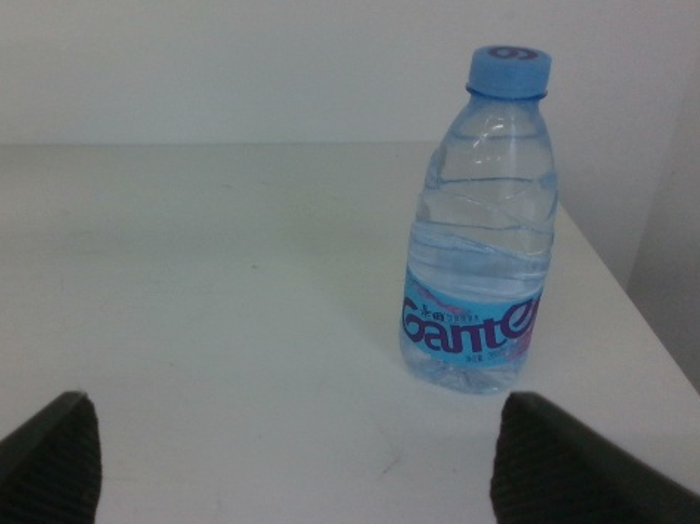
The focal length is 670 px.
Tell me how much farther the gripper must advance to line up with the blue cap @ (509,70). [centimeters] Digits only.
17.1
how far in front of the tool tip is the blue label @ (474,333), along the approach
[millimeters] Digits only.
183
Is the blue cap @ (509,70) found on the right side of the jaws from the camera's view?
yes
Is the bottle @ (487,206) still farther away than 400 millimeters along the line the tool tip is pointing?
no
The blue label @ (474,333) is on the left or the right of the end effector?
right
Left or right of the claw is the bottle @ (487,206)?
right
